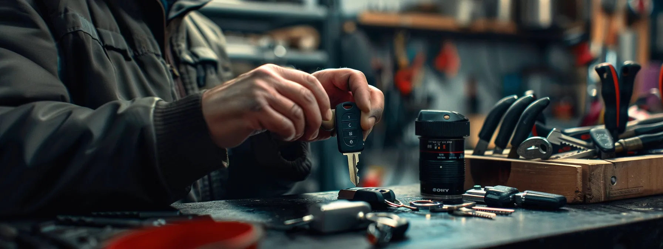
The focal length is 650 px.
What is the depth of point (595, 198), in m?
0.89
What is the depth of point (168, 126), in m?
0.76
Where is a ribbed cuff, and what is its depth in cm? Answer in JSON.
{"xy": [185, 143], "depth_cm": 75.3}
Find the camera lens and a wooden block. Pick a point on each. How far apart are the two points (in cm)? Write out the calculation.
Camera lens: at (441, 153), depth ≈ 89.2 cm
Wooden block: at (525, 175), depth ≈ 93.4 cm
Offset in the image plane ≈ 13.3 cm
Depth offset = 93.4 - 89.2 = 4.2 cm
Straight-line distance = √(offset in the image plane² + depth offset²) = √(13.3² + 4.2²) = 13.9 cm
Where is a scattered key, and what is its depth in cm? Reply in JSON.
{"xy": [334, 216], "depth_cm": 69.3}
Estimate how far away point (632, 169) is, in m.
0.93
